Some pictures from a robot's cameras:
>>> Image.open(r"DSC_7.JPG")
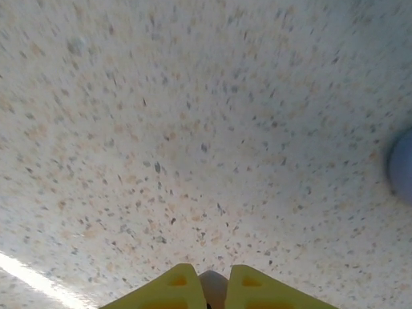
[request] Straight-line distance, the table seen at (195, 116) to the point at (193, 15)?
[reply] 0.052 m
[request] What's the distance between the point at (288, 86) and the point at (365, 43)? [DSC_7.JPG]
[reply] 0.052 m
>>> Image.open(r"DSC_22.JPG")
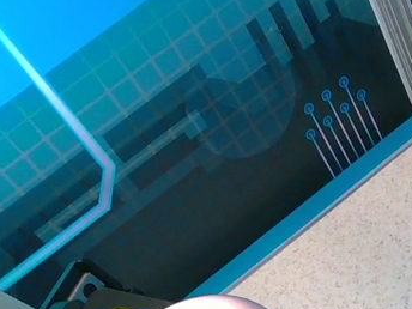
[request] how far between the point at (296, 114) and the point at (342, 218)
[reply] 0.182 m
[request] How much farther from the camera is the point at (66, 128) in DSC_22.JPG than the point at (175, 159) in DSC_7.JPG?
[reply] 0.487 m
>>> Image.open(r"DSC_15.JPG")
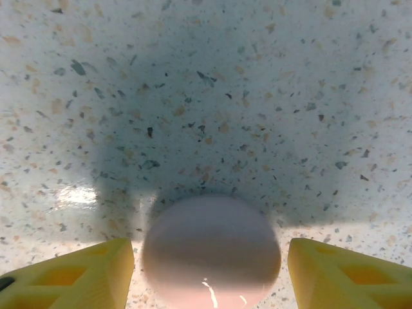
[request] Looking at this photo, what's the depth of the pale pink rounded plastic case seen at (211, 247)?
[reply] 0.084 m
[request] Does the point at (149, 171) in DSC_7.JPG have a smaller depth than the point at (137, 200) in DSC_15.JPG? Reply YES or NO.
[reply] NO
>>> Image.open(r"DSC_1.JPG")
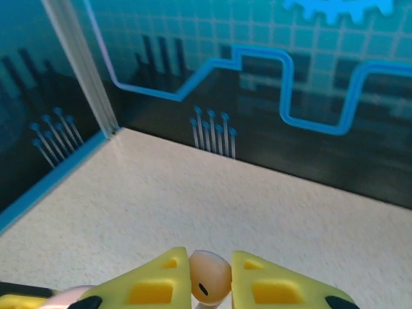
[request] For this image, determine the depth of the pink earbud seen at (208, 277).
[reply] 0.085 m
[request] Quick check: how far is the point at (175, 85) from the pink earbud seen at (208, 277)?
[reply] 0.637 m
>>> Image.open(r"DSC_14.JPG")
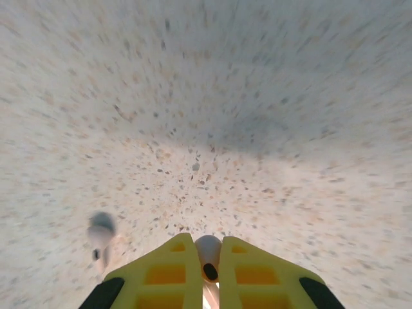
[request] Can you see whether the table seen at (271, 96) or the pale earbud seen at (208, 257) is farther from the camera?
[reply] The table
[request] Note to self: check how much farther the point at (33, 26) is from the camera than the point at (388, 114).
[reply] 0.023 m
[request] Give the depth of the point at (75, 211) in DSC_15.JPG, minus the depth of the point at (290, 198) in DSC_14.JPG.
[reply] -0.049 m
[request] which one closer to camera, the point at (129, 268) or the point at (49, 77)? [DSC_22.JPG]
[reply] The point at (49, 77)
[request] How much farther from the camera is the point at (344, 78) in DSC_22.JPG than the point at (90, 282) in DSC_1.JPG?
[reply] 0.248 m
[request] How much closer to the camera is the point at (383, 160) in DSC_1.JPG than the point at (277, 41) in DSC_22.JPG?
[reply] 0.190 m
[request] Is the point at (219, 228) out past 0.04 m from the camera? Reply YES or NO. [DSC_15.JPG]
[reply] YES
